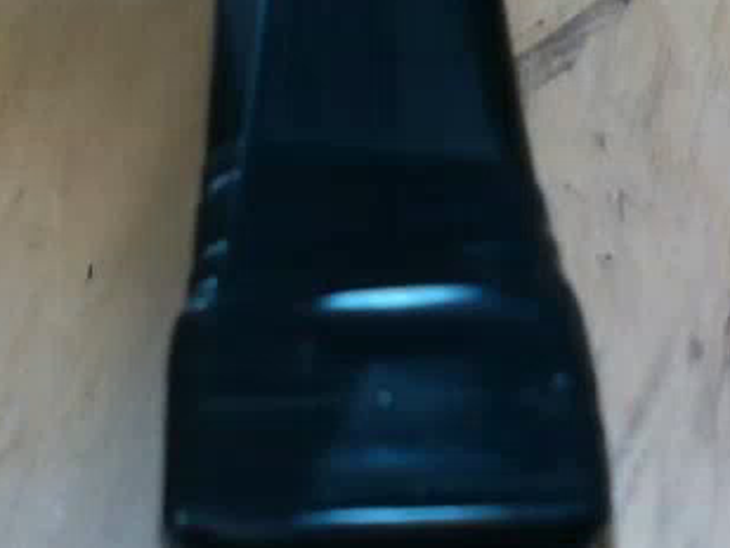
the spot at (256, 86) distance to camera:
107mm
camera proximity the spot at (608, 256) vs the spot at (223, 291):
The spot at (223, 291)
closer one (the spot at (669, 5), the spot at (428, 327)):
The spot at (428, 327)
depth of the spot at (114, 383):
285mm
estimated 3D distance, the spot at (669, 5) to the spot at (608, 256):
69mm
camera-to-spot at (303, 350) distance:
88mm
